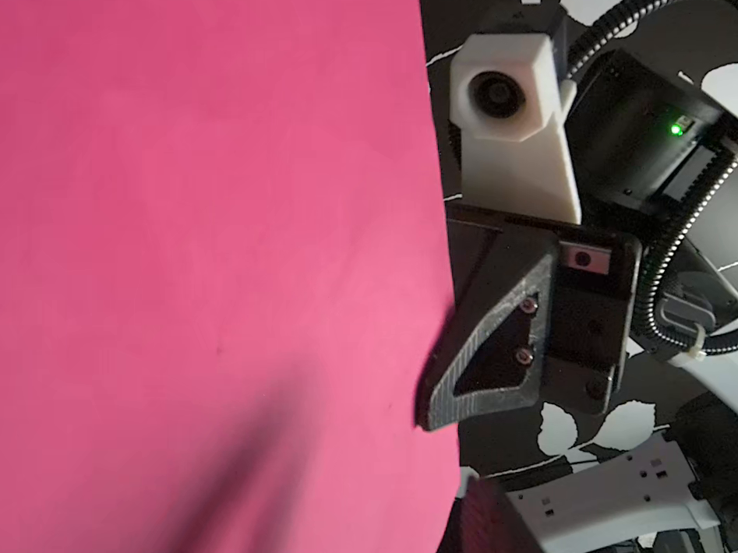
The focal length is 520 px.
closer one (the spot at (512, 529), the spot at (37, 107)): the spot at (37, 107)
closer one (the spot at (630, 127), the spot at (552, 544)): the spot at (630, 127)
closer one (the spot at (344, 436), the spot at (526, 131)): the spot at (344, 436)
